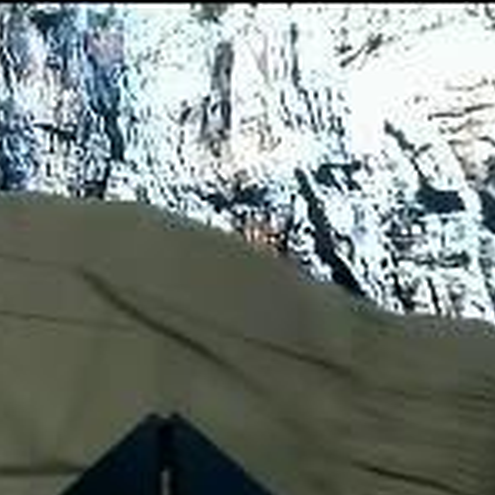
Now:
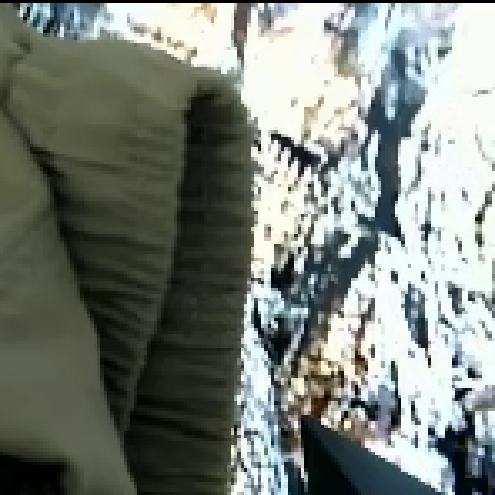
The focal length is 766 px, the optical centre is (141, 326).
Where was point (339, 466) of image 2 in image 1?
on the gripper
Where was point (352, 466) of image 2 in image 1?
on the gripper
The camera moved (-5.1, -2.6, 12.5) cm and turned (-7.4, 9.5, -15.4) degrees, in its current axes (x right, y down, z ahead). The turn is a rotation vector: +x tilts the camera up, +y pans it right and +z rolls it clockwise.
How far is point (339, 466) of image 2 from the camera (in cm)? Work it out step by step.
Match in image 1: it moves with the camera, so can't triangulate
Depth by eye ≈ 13.8 cm
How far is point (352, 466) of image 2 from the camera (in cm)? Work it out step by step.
Match in image 1: it moves with the camera, so can't triangulate
Depth by eye ≈ 13.7 cm
